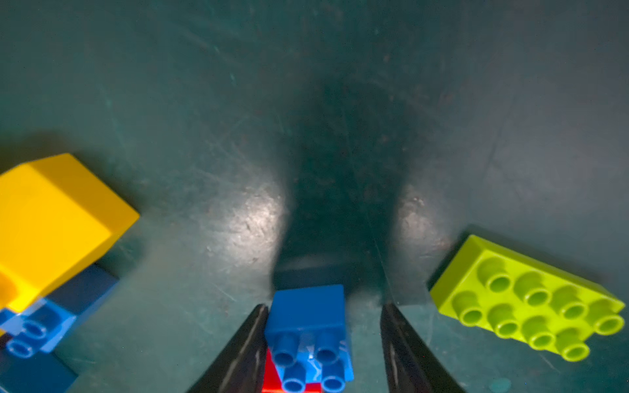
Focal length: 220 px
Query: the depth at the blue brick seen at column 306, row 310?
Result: 3.4 in
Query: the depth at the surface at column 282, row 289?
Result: 4.0 in
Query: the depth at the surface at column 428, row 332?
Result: 4.2 in
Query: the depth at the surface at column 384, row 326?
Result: 3.3 in
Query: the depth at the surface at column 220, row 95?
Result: 2.9 in
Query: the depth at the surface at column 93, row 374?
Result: 5.2 in
